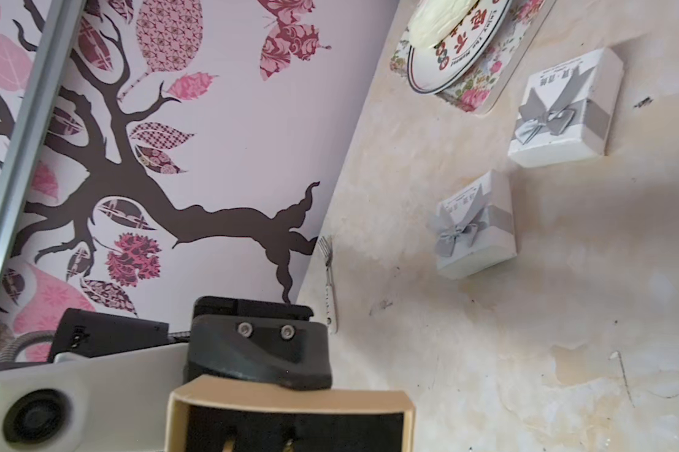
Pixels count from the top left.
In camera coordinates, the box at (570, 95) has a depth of 32.6 cm.
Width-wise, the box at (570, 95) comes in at 7.6 cm.
